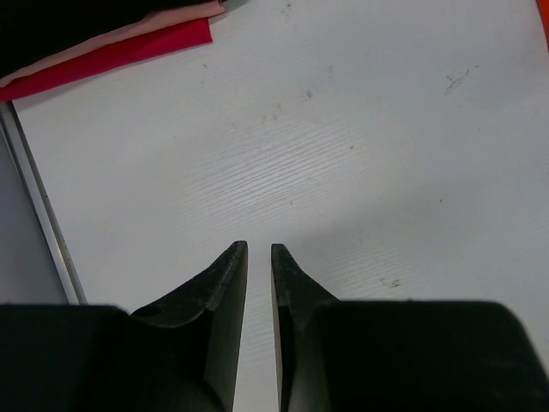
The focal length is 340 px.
(1) Tell me the distance from the viewpoint to the point at <522, 112>.
Solution: 29.2 cm.
(2) camera to the point at <357, 72> distance pls
Solution: 30.4 cm.
(3) How far away does the point at <449, 51> sit from the point where this was shot?
Solution: 29.6 cm.
(4) Where along the depth axis is the point at <146, 262>, counting from the camera?
Solution: 32.5 cm.
(5) Does the point at <338, 27> sit beyond the 73 cm mark from the camera? Return a boolean.
Solution: False
(6) How far into the scene is the point at <369, 196>, counting from the camera?
Solution: 30.5 cm.
(7) What's the depth of the point at <82, 76> in this frame?
Solution: 32.1 cm.
